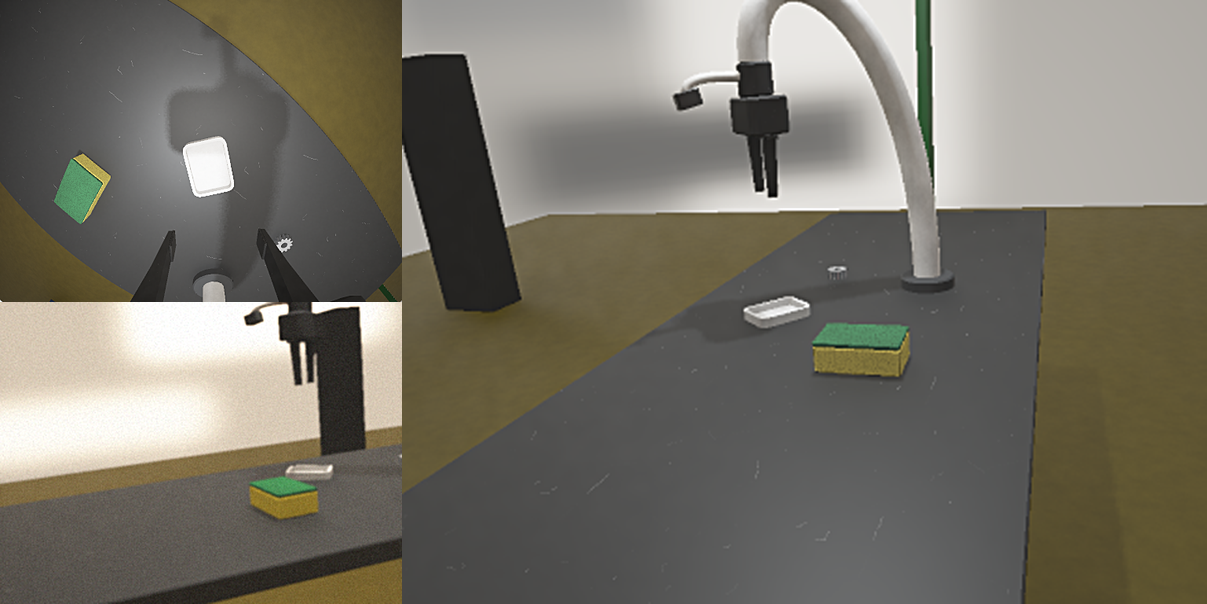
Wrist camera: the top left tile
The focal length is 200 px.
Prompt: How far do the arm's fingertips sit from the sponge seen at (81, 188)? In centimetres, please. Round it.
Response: 27

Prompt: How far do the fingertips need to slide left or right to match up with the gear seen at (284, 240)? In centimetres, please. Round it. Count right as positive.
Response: +15

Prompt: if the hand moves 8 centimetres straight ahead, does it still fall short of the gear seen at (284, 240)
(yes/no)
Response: Yes

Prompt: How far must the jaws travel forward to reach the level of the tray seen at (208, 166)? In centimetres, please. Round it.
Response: 19

